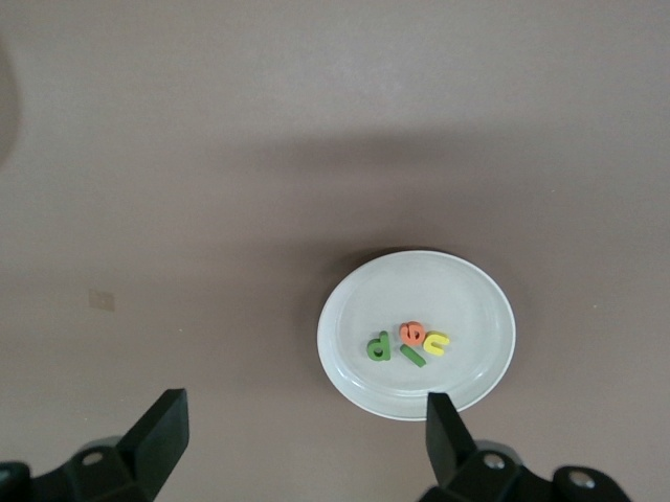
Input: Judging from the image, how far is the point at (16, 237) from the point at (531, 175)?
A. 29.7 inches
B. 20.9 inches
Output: B. 20.9 inches
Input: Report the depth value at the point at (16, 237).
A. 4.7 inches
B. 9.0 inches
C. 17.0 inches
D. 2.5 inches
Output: C. 17.0 inches
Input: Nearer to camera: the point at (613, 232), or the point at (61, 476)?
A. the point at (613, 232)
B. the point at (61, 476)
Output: B. the point at (61, 476)
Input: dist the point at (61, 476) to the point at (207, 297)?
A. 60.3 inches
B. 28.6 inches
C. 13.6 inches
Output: C. 13.6 inches
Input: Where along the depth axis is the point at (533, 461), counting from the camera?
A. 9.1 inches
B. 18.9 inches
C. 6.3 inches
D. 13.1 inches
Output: B. 18.9 inches
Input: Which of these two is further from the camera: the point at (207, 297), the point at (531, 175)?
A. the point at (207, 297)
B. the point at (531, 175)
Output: A. the point at (207, 297)
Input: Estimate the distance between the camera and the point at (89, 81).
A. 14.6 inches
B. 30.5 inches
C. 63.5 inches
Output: A. 14.6 inches
